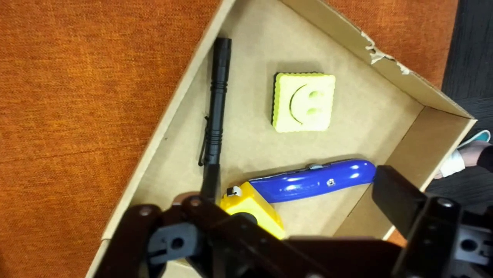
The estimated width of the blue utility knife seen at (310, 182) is 1.3 inches.
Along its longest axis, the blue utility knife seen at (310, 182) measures 4.9 inches.
